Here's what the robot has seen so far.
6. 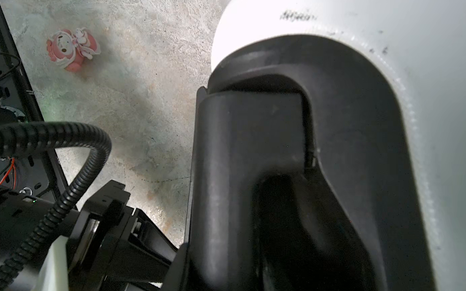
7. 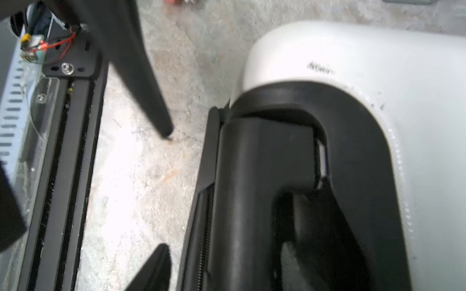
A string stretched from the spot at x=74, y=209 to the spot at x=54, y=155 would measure 7.0 centimeters.
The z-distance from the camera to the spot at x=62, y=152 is 27.9 centimeters.
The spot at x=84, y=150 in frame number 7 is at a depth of 28.8 centimeters.
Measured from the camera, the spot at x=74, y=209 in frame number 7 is 27.4 centimeters away.
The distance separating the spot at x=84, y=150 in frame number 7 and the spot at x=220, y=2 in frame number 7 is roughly 28.8 centimeters.
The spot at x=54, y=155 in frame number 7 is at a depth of 27.9 centimeters.
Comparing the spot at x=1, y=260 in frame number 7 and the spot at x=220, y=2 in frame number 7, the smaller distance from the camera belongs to the spot at x=1, y=260 in frame number 7.
